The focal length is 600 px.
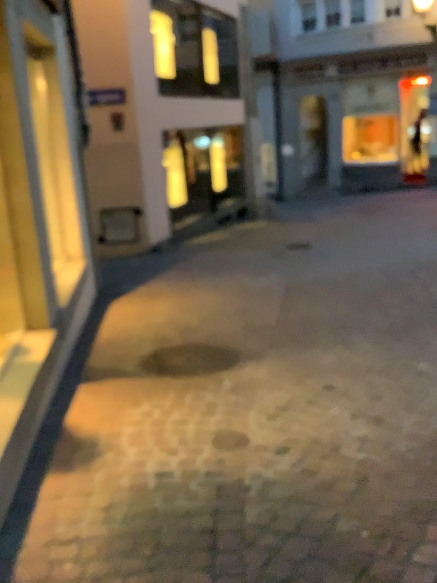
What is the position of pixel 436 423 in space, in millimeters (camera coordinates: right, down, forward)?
(1000, 602, 2761)

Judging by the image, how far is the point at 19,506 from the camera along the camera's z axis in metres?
2.39

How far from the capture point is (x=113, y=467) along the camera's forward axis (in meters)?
2.72

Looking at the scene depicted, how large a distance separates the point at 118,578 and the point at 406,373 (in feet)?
6.86

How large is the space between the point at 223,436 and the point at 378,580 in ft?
3.98

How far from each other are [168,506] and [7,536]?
601 millimetres

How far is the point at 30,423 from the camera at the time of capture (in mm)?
2518

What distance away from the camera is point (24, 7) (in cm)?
368

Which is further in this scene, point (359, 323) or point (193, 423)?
point (359, 323)

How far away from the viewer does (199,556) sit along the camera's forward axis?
2.09 metres

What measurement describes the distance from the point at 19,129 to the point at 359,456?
2.55 m

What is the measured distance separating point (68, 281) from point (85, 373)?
1.08 meters

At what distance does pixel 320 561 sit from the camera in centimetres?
199

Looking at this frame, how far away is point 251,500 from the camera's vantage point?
238 cm

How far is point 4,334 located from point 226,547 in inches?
79.4

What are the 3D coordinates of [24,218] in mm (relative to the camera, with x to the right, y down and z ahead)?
(-1161, -438, 3550)

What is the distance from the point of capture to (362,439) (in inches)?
108

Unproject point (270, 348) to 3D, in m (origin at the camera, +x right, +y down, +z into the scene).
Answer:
(0.38, 0.41, 4.31)

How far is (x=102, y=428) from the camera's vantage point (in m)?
3.13
